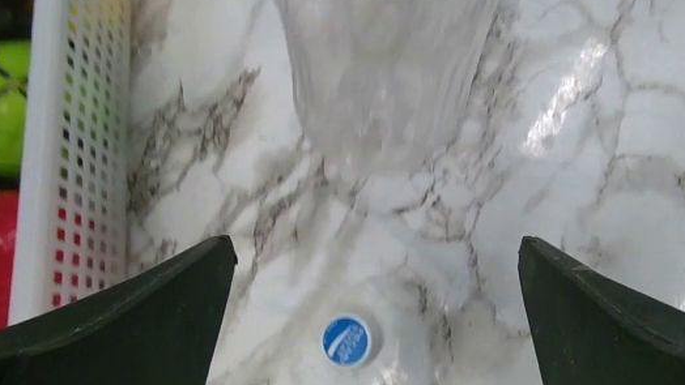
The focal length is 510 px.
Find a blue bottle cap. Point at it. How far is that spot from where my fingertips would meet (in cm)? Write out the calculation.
Where the fingertips would meet: pixel (373, 249), depth: about 14.9 cm
Blue bottle cap: pixel (347, 336), depth: about 26.7 cm
Forward = object depth - fingertip depth = 26.7 - 14.9 = 11.8 cm
Right of the fingertips: about -1.9 cm
Down from the fingertips: about 6.0 cm
Total distance = sqrt(forward^2 + right^2 + down^2) = sqrt(11.8^2 + (-1.9)^2 + 6.0^2) = 13.4 cm
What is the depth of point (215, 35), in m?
0.349
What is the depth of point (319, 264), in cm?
29.6
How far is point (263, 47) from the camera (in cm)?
33.9
